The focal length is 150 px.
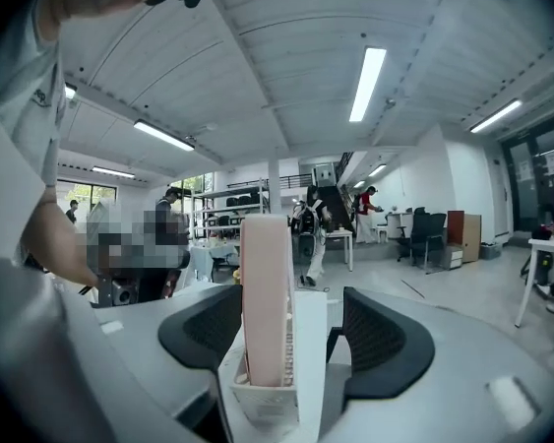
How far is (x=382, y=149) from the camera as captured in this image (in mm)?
2946

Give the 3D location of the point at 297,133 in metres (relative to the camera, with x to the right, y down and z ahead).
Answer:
(0.427, -1.905, 2.905)

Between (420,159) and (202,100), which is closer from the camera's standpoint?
(202,100)

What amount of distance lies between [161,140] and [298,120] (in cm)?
292.7

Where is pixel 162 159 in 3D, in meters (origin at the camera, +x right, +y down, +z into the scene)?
(-3.243, -1.680, 3.490)

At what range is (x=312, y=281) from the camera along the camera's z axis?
2.34 meters

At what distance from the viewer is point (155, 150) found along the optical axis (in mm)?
2918

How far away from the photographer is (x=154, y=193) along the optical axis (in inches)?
204.99

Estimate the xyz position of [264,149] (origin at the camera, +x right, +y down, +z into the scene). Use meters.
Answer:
(-0.349, -1.863, 3.614)

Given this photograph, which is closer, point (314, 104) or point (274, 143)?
point (314, 104)

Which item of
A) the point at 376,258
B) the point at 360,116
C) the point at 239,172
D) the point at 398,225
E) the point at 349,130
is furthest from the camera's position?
the point at 239,172

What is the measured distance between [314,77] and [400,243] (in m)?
3.52

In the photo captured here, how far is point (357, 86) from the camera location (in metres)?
1.15

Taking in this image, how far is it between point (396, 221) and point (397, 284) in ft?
8.96

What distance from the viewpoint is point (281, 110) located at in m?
2.16

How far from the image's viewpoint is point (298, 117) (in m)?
2.36

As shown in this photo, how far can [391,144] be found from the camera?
8.958 feet

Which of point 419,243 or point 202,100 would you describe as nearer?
point 202,100

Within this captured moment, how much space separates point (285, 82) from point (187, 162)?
3684 millimetres

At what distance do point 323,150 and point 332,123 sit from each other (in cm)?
78.4

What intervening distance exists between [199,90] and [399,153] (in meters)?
5.07

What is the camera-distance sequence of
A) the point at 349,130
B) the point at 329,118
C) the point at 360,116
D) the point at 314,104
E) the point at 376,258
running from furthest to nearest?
the point at 376,258
the point at 349,130
the point at 329,118
the point at 314,104
the point at 360,116

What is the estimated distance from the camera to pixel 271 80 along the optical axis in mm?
1512
